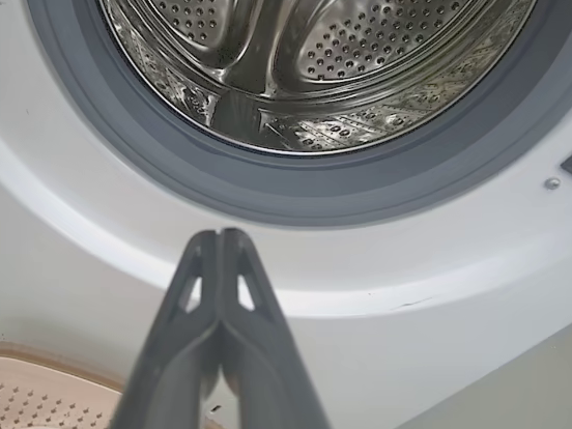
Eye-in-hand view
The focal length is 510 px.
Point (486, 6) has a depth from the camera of 67.8cm.
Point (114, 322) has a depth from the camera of 45.0cm.
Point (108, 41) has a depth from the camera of 38.2cm.
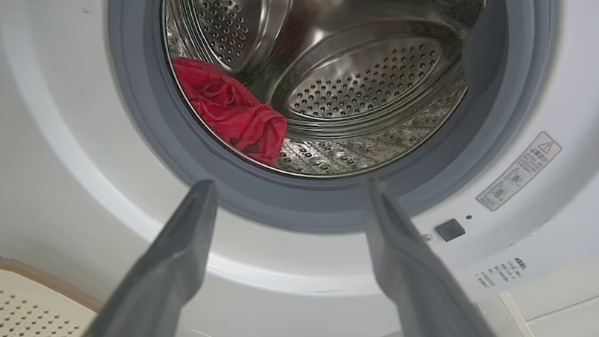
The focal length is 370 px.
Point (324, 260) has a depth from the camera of 41.8cm.
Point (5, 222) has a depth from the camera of 41.2cm.
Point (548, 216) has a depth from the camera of 32.9cm.
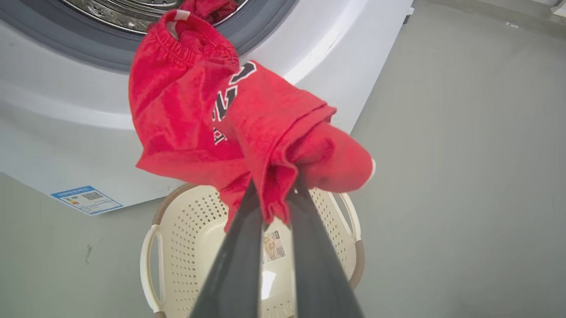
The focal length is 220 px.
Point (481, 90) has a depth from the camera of 78.5cm.
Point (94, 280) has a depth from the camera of 42.5cm.
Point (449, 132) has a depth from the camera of 66.2cm.
